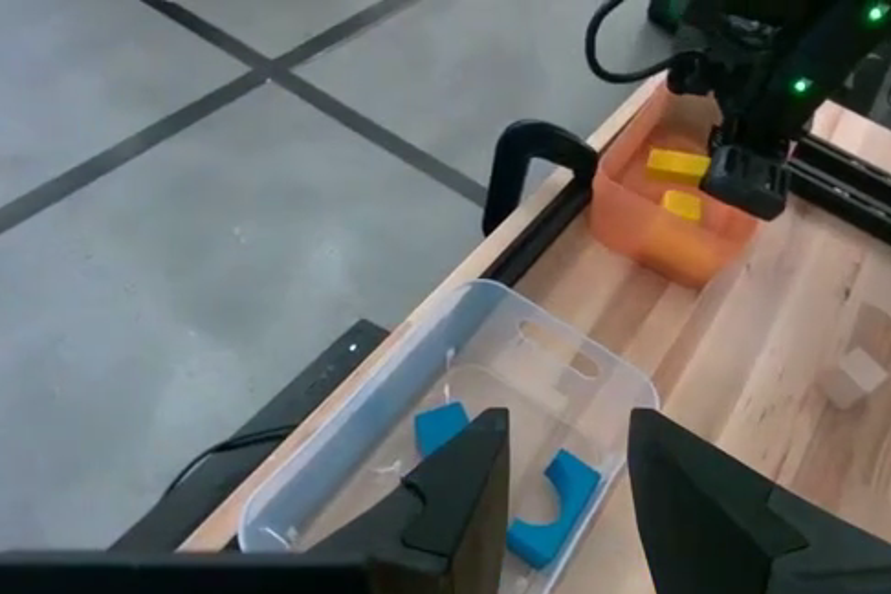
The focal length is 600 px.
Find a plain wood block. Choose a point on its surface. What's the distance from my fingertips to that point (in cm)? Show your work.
Where the fingertips would meet: pixel (579, 439), depth ≈ 11.0 cm
Plain wood block: pixel (857, 376), depth ≈ 42.2 cm
Ahead = object depth − fingertip depth = 42.2 − 11.0 = 31.2 cm
Right of the fingertips ≈ 22.8 cm
Down from the fingertips ≈ 1.0 cm
Distance = √(ahead² + right² + down²) = √(31.2² + 22.8² + 1.0²) = 38.7 cm
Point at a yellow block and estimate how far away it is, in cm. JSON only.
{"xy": [673, 165], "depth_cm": 54.2}
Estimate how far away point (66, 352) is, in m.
1.290
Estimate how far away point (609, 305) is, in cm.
46.1
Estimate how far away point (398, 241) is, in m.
1.601
